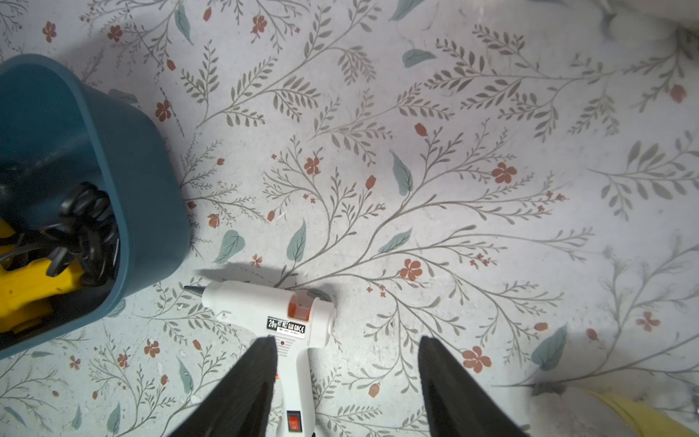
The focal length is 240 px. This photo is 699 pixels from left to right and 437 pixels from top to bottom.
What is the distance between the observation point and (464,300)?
17.9 centimetres

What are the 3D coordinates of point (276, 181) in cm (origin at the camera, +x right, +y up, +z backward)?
(-5.7, 2.5, -20.0)

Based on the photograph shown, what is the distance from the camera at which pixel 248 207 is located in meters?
0.20

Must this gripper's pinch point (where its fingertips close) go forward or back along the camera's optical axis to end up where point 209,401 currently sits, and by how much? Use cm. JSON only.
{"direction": "back", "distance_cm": 3.2}

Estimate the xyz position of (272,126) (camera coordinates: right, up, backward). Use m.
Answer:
(-0.060, 0.066, -0.198)

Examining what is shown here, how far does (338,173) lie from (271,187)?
0.06 metres

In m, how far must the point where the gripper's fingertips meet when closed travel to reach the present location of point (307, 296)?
0.11

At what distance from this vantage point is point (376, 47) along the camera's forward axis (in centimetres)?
18.3

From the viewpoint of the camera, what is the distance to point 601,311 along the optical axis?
16.5 centimetres

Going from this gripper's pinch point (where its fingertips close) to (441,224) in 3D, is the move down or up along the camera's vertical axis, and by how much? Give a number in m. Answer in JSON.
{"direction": "up", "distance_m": 0.044}

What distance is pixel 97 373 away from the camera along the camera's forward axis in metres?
0.24

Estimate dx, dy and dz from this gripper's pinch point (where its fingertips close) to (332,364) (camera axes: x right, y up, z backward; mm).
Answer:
(-12, -63, -104)

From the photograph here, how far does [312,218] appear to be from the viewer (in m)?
0.20

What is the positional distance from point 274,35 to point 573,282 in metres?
0.28

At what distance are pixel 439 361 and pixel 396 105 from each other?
0.519ft

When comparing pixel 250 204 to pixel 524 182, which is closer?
pixel 524 182

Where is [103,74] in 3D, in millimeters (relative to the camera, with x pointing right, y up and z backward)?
(-223, 119, -224)

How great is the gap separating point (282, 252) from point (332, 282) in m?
0.05

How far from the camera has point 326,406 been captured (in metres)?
0.20

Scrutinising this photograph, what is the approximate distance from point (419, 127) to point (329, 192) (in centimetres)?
8.1

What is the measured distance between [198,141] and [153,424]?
0.820 ft

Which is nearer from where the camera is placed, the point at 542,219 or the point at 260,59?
the point at 542,219

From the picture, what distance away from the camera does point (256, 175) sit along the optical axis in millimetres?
202

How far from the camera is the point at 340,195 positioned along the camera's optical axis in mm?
192
